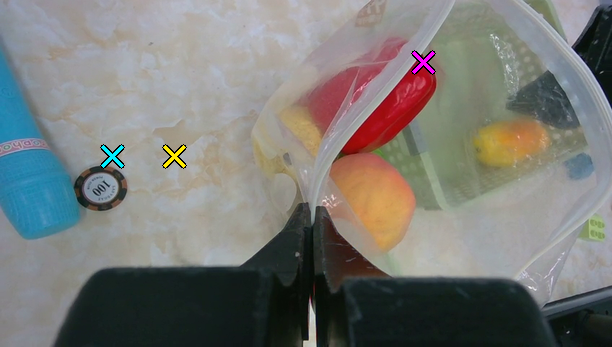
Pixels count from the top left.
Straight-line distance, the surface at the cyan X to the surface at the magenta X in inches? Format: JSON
{"result_in": 10.7}

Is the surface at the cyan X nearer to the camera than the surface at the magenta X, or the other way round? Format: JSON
{"result": "surface at the magenta X"}

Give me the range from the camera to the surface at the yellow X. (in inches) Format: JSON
{"result_in": 11.7}

